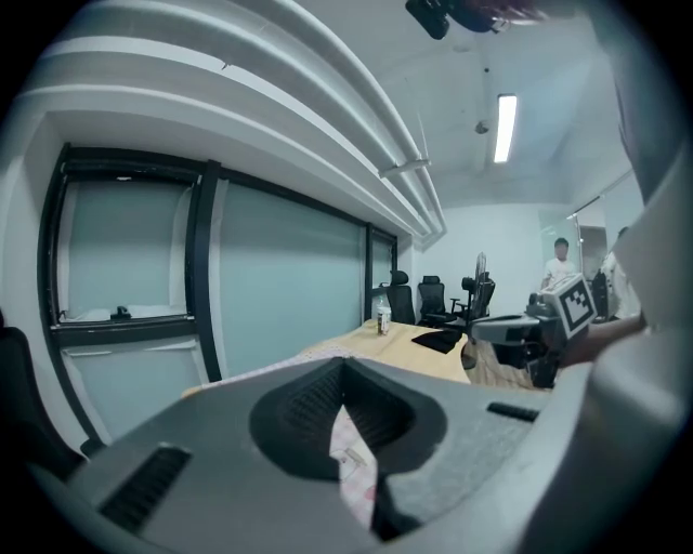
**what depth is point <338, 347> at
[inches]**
34.8 inches

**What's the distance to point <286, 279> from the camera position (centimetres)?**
121.1 centimetres

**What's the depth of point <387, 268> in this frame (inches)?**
103.0 inches

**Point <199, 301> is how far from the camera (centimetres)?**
67.2 centimetres

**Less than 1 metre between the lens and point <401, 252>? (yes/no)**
no

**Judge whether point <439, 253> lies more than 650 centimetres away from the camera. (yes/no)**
no

